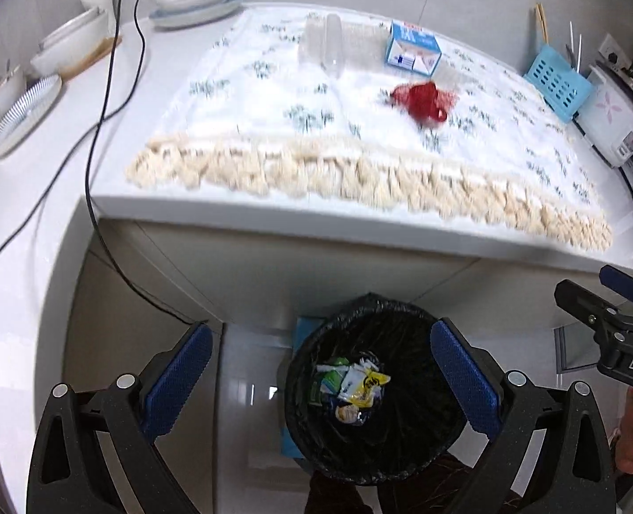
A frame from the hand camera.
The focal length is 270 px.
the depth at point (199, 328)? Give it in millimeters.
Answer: Depth: 95 mm.
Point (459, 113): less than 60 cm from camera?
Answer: Yes
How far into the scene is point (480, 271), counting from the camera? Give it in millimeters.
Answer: Roughly 310 mm.
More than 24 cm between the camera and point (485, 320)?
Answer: Yes
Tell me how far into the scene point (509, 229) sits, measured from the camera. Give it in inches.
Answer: 7.9 in from the camera.
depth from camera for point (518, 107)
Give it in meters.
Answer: It's 0.305 m away.
